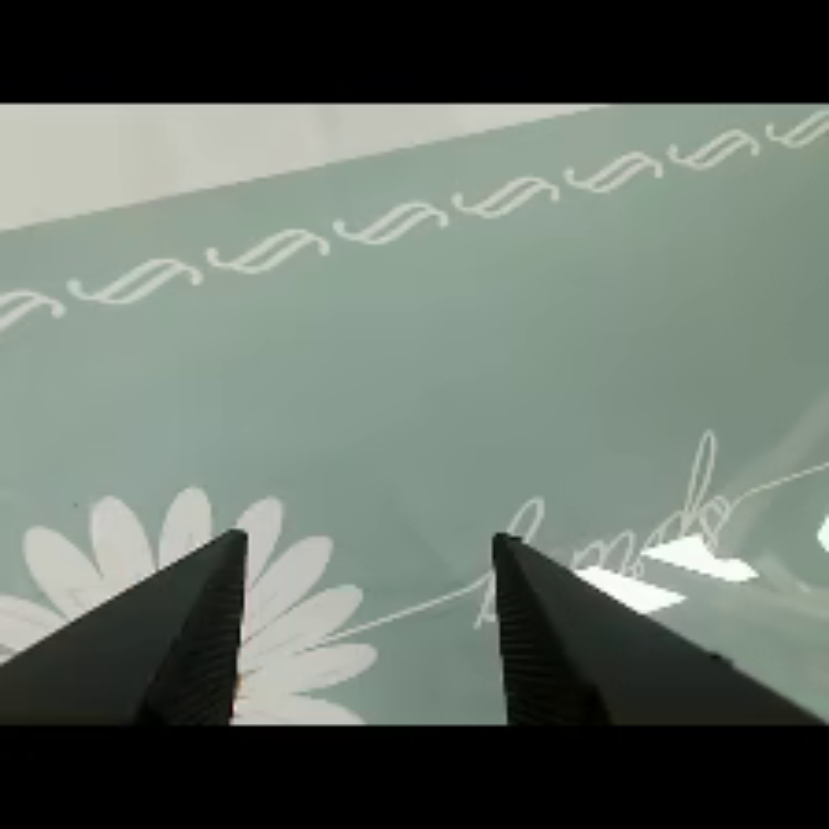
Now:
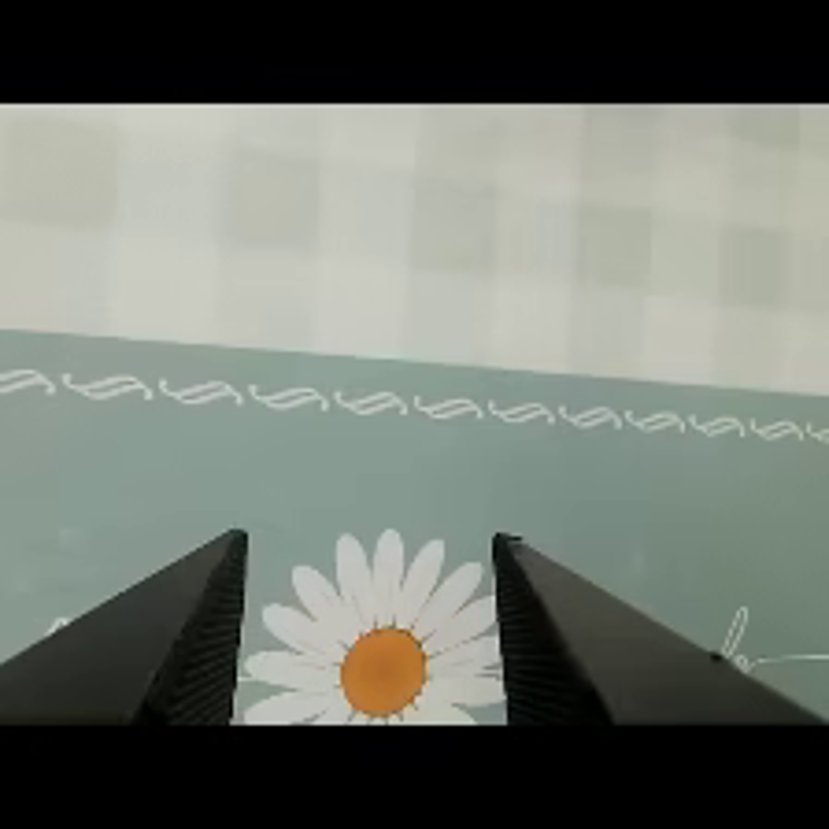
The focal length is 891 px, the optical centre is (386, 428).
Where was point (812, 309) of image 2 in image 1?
out of view
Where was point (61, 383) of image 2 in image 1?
out of view
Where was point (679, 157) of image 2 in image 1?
out of view
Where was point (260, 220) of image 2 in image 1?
out of view
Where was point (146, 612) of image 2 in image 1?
on the gripper
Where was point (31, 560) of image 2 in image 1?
out of view
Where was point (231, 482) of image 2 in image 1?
out of view
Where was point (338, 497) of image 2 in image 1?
out of view
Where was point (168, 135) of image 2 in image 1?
out of view
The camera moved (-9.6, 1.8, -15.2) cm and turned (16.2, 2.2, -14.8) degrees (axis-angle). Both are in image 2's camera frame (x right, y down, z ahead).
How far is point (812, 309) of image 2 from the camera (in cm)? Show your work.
Same point in image 1: out of view, so can't triangulate
Estimated depth ≈ 43.5 cm
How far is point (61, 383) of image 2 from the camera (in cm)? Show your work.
Same point in image 1: out of view, so can't triangulate
Estimated depth ≈ 32.6 cm
